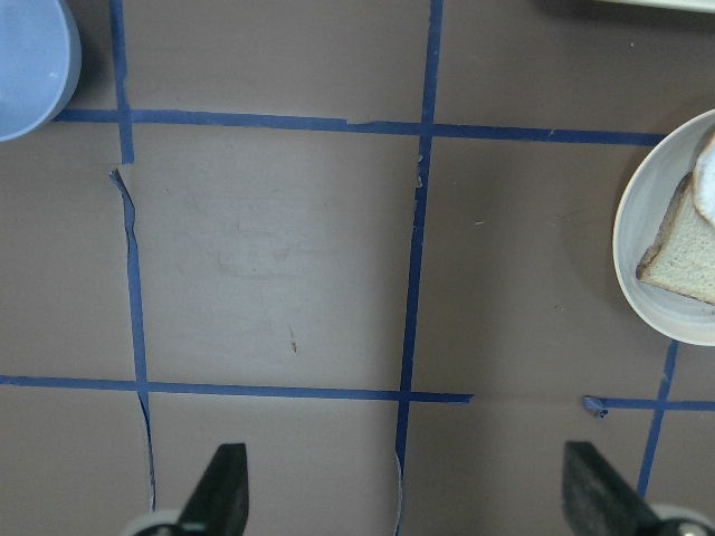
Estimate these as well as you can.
Between the surface at (x=409, y=200) and the surface at (x=468, y=399), the distance is 0.194 m.
From where the picture was taken, the surface at (x=666, y=66) is about 0.405 m away.
The distance between the lens and the surface at (x=409, y=200) is 0.431 m.
